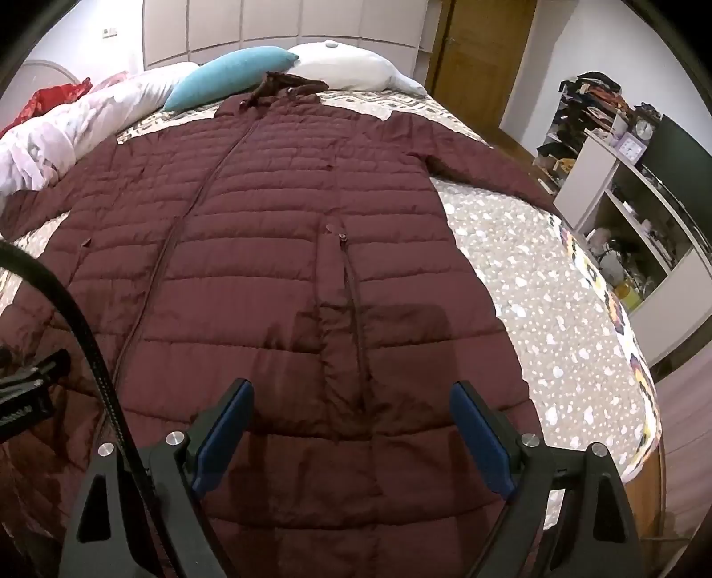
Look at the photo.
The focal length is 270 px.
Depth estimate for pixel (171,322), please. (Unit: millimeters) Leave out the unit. 149
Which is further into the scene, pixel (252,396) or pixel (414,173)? pixel (414,173)
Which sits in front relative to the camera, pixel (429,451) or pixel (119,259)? pixel (429,451)
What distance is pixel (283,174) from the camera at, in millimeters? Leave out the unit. 254
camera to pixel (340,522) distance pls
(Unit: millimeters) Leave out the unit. 97
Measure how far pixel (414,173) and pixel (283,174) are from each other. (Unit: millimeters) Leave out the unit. 142
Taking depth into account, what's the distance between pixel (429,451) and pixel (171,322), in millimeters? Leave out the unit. 169
